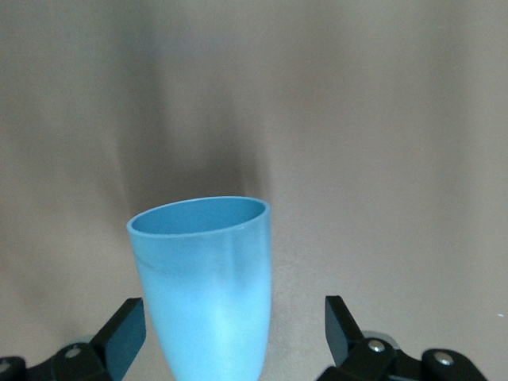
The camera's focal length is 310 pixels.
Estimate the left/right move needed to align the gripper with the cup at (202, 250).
left by 1.4 centimetres
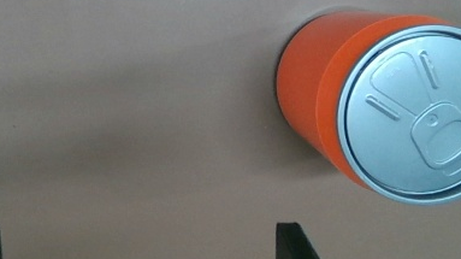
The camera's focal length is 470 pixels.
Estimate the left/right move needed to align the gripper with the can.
right by 22.7 centimetres
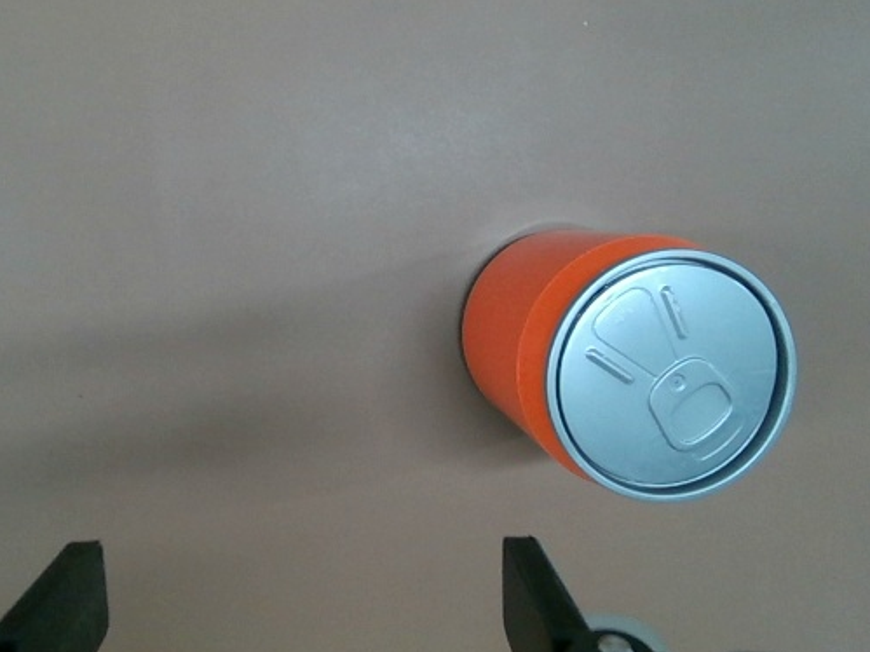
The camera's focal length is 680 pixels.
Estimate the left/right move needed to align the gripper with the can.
right by 19.8 centimetres
